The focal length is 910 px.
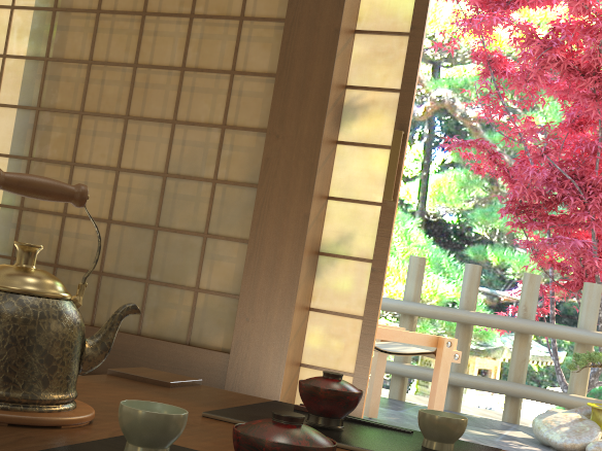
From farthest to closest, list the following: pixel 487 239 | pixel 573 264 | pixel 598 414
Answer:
pixel 487 239, pixel 573 264, pixel 598 414

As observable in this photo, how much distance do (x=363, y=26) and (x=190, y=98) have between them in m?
0.85

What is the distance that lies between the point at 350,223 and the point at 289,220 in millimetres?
296

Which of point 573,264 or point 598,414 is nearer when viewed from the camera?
point 598,414

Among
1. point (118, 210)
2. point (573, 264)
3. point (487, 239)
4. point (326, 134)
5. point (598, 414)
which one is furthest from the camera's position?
point (487, 239)

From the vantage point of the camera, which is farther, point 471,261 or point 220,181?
point 471,261

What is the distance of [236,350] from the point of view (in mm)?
3908

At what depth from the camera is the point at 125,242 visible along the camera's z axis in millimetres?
4260

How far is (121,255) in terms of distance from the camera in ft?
14.0

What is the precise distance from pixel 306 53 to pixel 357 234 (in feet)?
2.66

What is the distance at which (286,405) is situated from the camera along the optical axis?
1.56 meters

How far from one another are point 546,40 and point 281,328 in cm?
330

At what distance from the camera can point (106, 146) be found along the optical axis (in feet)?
14.3

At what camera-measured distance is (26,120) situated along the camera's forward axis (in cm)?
453

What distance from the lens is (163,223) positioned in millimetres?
4206

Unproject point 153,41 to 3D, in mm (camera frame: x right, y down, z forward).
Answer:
(-698, -865, 4340)

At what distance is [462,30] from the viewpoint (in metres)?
7.30

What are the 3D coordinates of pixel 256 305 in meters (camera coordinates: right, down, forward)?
(-0.19, 0.34, 3.90)

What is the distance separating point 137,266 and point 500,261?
6.27 meters

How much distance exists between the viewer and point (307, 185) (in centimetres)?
389

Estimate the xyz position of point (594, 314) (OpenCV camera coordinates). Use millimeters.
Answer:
(1945, 594, 6108)

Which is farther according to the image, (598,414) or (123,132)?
(598,414)

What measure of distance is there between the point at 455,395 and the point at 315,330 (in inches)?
103
